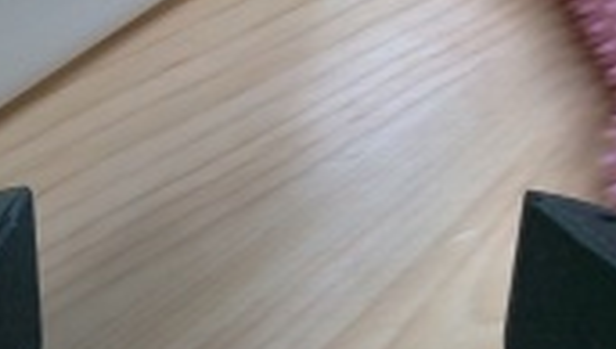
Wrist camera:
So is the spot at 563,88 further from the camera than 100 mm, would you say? Yes.
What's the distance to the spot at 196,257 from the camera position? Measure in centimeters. Depth: 16.2 cm.
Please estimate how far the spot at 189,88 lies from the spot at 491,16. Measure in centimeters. Roughly 7.9 cm in a straight line.
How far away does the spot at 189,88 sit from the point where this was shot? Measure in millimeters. Close to 182 mm.
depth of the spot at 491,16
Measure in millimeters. Around 204 mm.
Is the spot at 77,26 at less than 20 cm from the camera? Yes.
